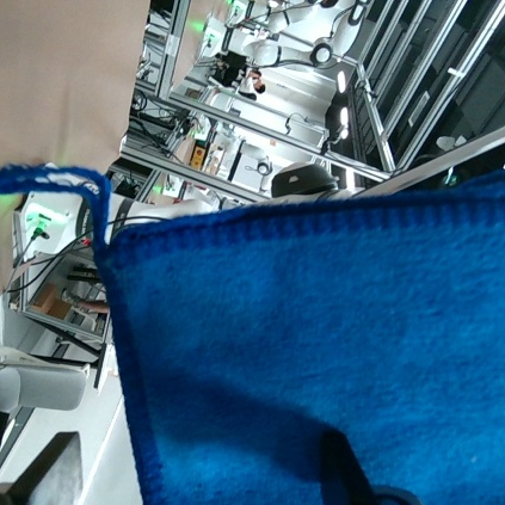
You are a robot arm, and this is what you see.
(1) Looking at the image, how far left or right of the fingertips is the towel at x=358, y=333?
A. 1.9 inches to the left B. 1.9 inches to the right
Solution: B
